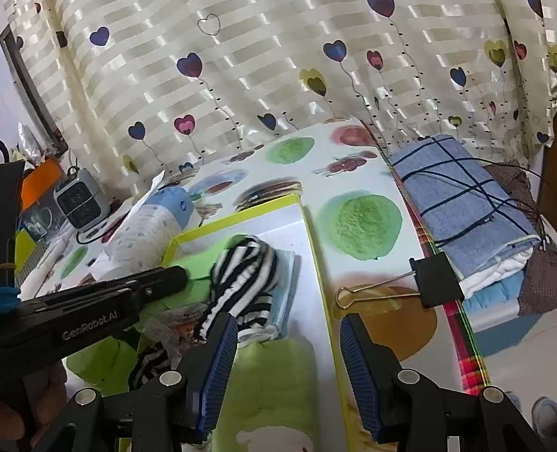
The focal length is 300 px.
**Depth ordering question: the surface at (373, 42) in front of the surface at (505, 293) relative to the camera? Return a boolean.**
False

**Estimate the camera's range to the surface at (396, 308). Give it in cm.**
Around 19.4cm.

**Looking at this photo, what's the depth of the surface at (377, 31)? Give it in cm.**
Around 52.2cm.

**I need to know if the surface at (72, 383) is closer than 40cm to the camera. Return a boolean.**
True

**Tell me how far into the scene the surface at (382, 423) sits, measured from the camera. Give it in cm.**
Around 6.1cm.

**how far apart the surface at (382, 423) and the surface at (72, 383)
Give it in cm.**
Around 33.3cm.

